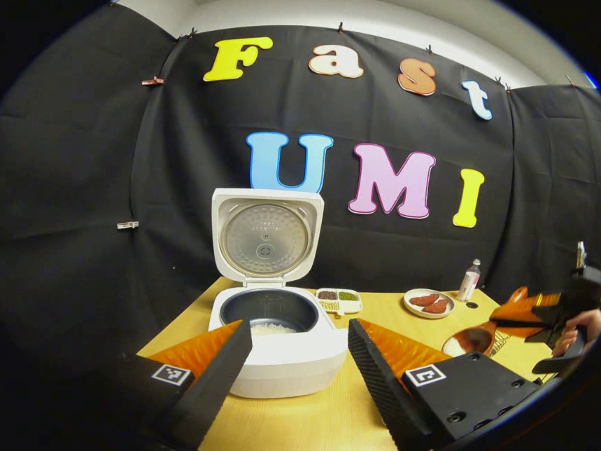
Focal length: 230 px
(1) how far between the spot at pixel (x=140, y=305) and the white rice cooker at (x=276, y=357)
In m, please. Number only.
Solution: 0.899
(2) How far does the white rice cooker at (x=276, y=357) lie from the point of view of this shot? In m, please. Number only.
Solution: 0.266
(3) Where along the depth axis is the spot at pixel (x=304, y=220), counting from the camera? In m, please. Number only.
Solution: 0.491
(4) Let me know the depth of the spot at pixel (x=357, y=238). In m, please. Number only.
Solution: 0.864
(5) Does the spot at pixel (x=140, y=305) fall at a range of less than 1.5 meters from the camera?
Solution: yep
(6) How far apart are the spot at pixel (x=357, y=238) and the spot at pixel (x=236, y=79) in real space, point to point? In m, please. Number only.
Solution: 0.901
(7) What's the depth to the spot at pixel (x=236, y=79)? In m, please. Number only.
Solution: 0.710
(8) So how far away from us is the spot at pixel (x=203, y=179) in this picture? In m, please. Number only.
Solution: 0.799
